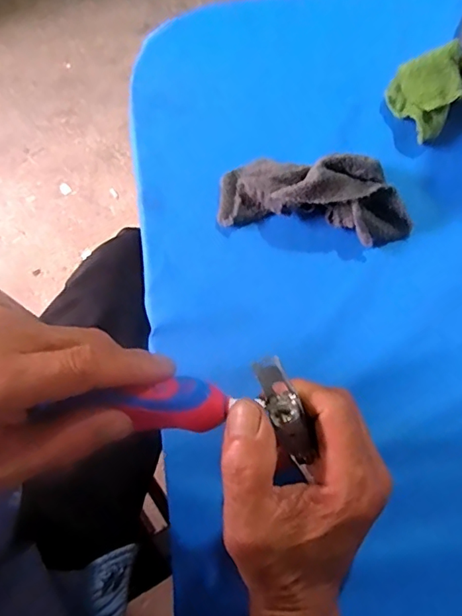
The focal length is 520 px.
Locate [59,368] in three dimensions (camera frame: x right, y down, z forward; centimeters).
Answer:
(-7.5, 2.7, 23.2)

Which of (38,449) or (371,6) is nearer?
(38,449)

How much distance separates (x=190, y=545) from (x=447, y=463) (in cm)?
17.7

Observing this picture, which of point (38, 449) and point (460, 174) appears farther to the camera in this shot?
point (460, 174)

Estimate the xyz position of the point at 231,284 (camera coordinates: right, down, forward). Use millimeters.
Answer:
(1, -18, 394)

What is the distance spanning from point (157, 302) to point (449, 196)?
245mm

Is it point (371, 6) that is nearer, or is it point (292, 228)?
point (292, 228)

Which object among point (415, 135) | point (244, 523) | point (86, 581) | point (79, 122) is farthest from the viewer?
point (79, 122)

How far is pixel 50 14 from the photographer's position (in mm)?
1357

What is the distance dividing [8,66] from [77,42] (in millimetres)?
183

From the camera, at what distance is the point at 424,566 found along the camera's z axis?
0.319 metres

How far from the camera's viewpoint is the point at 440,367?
1.198ft

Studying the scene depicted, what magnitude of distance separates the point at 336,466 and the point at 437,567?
0.425ft

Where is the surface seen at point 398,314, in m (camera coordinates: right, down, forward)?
(0.124, 0.005, 0.380)

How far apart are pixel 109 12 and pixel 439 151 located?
118.7cm

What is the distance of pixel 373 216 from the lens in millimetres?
385

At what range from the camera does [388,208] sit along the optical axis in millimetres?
386

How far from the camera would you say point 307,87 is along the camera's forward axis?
0.444m

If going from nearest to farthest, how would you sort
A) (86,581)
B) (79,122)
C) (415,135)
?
(86,581) → (415,135) → (79,122)

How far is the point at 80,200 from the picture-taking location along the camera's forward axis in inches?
46.41

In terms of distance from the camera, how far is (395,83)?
42.2 cm

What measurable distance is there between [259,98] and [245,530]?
1.132 ft

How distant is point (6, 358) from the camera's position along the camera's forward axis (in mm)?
230
